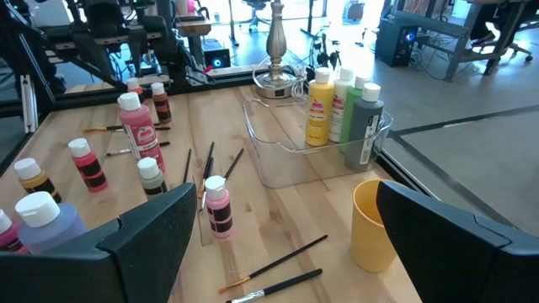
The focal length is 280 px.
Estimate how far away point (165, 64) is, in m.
0.796
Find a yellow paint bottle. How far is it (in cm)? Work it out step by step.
Pixel: (321, 87)
Endpoints: (308, 106), (331, 107)
Span in pixels = √((331 − 308)² + (107 − 106)²) = 23 px
True span ≈ 4.5 cm
Depth = focal length × true span ÷ span in pixels = 280 × 4.5 ÷ 23 = 54.8 cm
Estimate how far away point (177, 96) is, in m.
0.830
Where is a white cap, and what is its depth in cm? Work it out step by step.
Pixel: (36, 207)
Endpoints: (28, 195), (46, 223)
Span in pixels = √((46 − 28)² + (223 − 195)²) = 33 px
True span ≈ 3.2 cm
Depth = focal length × true span ÷ span in pixels = 280 × 3.2 ÷ 33 = 27.2 cm
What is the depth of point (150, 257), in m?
0.072
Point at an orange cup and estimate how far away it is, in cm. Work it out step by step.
Pixel: (373, 252)
Endpoints: (360, 184), (377, 272)
Span in pixels = √((377 − 360)² + (272 − 184)²) = 90 px
True span ≈ 11.8 cm
Depth = focal length × true span ÷ span in pixels = 280 × 11.8 ÷ 90 = 36.7 cm
